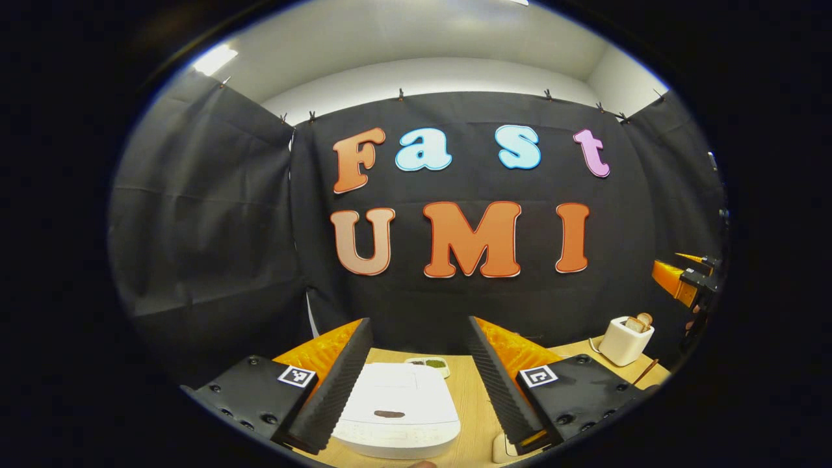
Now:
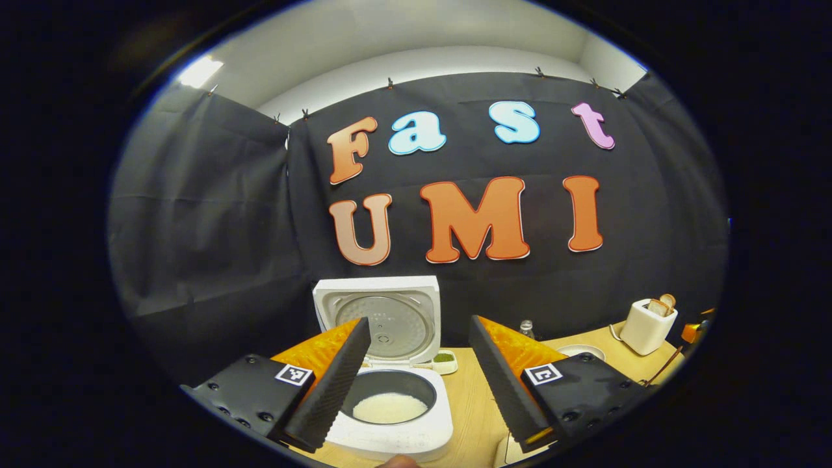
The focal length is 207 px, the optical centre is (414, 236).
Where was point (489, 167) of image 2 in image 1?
[490, 190]
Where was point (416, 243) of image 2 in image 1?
[415, 257]
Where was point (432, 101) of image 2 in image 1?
[441, 118]
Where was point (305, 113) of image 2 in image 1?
[312, 115]
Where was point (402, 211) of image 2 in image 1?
[404, 227]
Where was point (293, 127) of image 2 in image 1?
[298, 129]
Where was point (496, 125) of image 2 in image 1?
[501, 149]
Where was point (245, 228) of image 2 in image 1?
[246, 231]
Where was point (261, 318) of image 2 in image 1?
[258, 321]
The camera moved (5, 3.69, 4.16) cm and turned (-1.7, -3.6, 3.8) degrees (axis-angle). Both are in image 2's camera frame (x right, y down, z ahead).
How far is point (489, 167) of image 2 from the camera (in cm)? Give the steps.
In image 1: (490, 190)
Lens distortion: too large to triangulate
Depth ≈ 63.9 cm
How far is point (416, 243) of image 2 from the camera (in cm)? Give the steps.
In image 1: (415, 257)
Lens distortion: small
Corrected for the turn = (415, 257) rotated by (1.7, 3.6, -3.8) degrees = (429, 250)
Parallax in x = 429 - 416 = 13 px
Pixels from centre = 429 - 414 = 15 px
Depth = (focal length · move right - pixels from centre · move ahead) / parallax = (207 · 5 - 15 · 4.16) / 13 = (1035 - 62.4) / 13 = 972.6 / 13 = 74.8 cm
